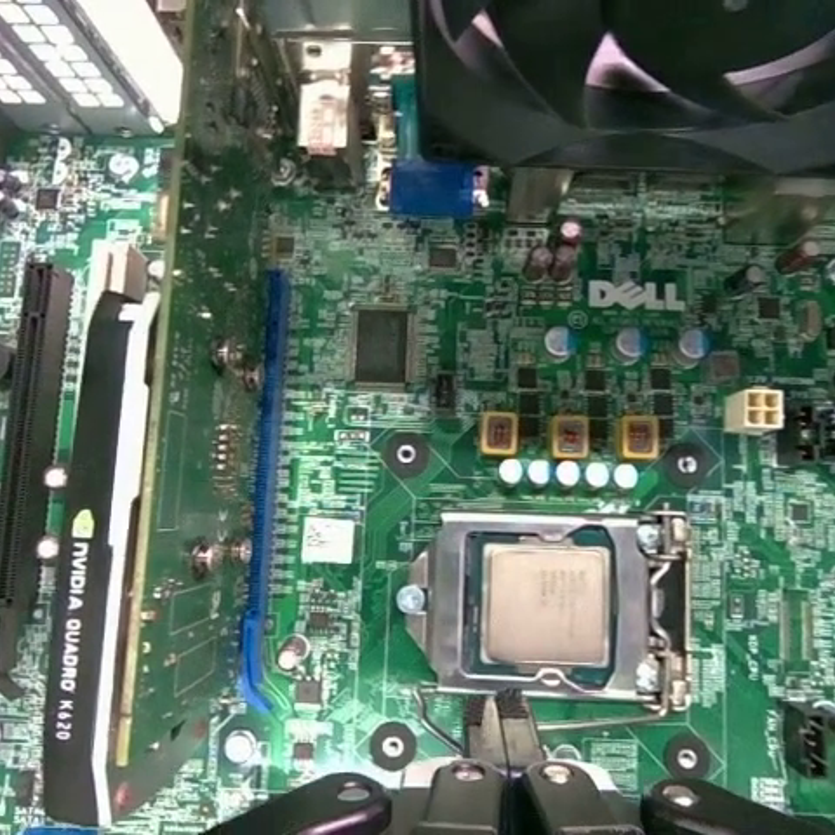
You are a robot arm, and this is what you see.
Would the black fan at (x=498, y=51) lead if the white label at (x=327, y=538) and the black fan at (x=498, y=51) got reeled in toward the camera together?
yes

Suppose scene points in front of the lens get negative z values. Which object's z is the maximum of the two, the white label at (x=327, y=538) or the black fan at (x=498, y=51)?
the black fan

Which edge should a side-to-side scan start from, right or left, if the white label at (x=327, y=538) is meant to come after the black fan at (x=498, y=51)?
right

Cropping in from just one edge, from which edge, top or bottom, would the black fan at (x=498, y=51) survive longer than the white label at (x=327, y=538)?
bottom

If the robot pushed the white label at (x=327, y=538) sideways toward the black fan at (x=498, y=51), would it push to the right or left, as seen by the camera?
right

